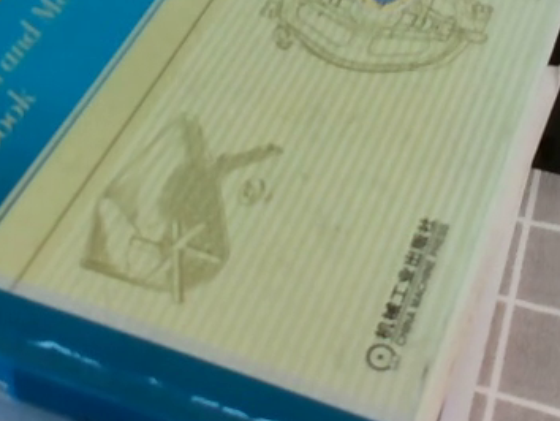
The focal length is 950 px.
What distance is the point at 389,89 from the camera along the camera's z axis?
0.849ft

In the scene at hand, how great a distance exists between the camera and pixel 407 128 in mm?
250

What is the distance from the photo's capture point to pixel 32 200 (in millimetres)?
239

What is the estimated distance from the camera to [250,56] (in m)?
0.268

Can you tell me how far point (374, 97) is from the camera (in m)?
0.257

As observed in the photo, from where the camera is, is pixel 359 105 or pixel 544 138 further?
pixel 544 138

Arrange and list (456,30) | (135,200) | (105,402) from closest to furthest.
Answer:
(105,402) → (135,200) → (456,30)

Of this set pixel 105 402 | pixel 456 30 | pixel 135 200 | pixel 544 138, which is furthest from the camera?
pixel 544 138

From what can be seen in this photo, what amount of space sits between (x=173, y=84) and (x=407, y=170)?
69mm

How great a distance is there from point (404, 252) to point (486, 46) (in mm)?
76

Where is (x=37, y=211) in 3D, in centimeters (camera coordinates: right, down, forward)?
(-6.0, 0.0, 23.7)

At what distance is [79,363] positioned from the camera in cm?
21.3

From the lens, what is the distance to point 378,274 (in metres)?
0.223

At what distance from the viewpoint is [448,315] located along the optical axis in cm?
21.5

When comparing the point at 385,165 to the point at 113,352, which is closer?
the point at 113,352

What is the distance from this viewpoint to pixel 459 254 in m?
0.226

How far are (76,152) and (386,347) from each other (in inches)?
3.78

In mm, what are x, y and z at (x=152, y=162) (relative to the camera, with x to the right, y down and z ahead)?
(-33, -12, 245)

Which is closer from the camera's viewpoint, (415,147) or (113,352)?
(113,352)

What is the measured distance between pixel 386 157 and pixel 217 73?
55 millimetres

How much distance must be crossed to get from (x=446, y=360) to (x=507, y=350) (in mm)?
139

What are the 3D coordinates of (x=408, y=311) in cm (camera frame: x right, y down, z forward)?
(2.9, 2.3, 21.7)

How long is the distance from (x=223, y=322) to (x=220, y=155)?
49 mm
